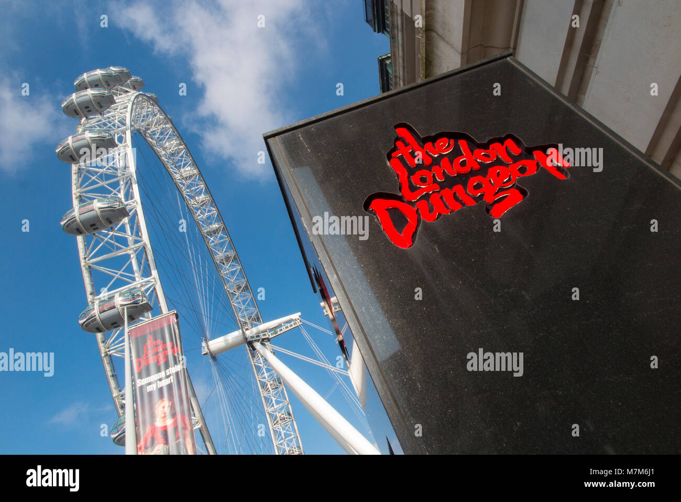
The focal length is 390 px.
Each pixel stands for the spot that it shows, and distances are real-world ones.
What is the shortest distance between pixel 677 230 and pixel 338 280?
3113 millimetres

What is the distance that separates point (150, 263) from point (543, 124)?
18340mm

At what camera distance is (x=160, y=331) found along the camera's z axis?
1382 centimetres

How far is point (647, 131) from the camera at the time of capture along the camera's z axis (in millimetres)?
5355

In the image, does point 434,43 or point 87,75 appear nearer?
point 434,43

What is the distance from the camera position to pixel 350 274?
361 cm

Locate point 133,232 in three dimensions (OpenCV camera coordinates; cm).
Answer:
(-1043, -95, 1969)

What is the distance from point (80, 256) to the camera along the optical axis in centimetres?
1955

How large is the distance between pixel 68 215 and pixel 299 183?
1887cm

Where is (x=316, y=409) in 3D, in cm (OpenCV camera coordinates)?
(-70, 467, 1152)

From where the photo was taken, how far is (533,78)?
16.7ft

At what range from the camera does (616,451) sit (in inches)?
99.8

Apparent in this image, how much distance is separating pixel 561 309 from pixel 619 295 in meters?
0.51

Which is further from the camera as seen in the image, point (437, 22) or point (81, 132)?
point (81, 132)

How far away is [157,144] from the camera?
27328 mm

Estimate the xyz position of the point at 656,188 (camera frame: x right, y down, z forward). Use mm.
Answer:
(3113, -614, 3840)

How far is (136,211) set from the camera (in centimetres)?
1986

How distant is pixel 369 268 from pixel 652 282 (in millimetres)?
2394

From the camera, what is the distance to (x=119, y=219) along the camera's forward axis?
734 inches

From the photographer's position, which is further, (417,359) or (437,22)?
(437,22)

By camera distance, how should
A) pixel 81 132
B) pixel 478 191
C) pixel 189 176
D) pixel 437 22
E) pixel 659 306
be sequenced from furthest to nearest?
pixel 189 176
pixel 81 132
pixel 437 22
pixel 478 191
pixel 659 306

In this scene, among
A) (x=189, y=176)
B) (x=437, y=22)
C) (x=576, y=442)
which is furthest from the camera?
(x=189, y=176)

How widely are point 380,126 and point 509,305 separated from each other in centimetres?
272
